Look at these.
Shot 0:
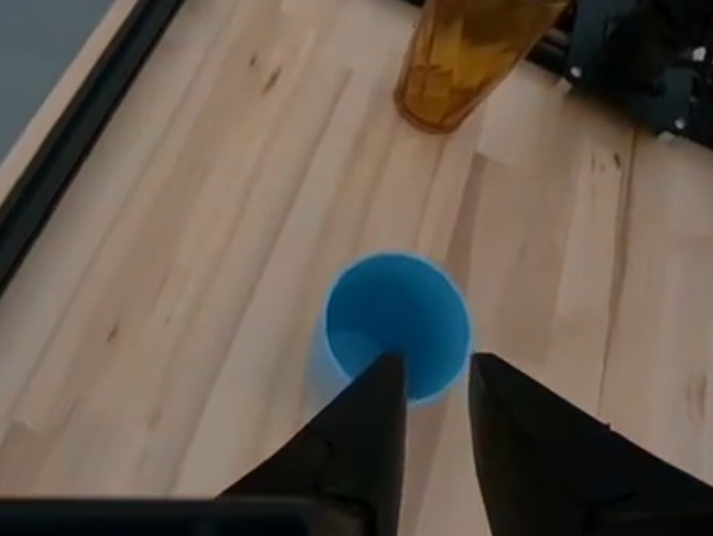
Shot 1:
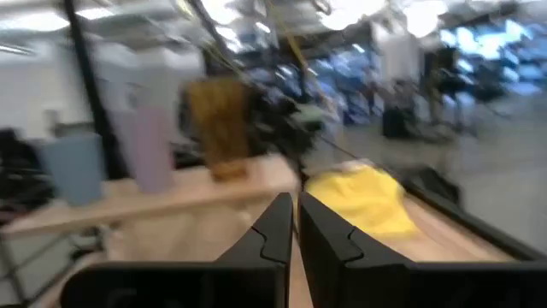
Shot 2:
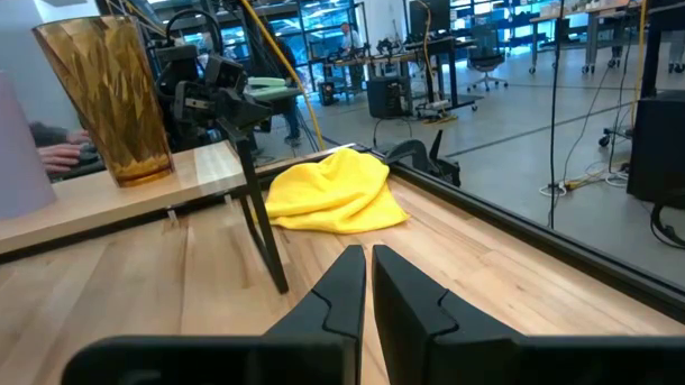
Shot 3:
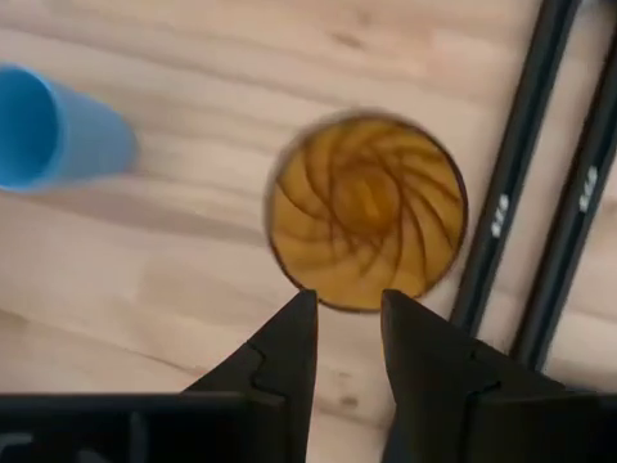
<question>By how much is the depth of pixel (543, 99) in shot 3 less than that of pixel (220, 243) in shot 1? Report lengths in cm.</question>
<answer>23.9 centimetres</answer>
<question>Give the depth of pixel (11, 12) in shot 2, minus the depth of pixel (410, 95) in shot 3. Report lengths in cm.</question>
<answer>327.9 centimetres</answer>
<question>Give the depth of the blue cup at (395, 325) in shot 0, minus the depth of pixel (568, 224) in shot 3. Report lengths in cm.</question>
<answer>6.2 centimetres</answer>
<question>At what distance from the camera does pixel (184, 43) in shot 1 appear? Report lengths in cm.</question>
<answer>about 445.2 centimetres</answer>
